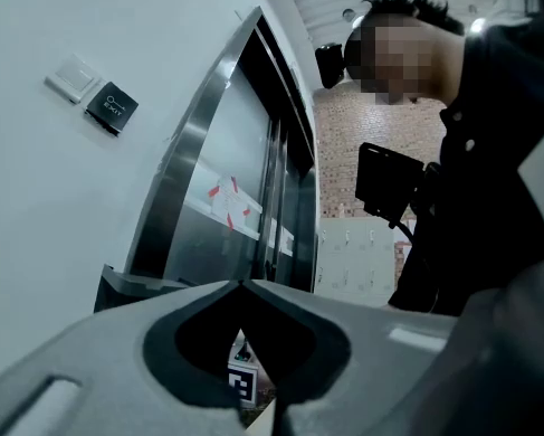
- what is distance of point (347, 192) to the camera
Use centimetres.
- 267.8 centimetres
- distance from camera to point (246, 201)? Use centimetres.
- 106.7 centimetres
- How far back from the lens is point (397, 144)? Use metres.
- 2.615 metres
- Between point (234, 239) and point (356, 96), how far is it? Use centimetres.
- 452.2 centimetres
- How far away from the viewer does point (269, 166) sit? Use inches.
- 54.5 inches
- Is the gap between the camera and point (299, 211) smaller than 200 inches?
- yes
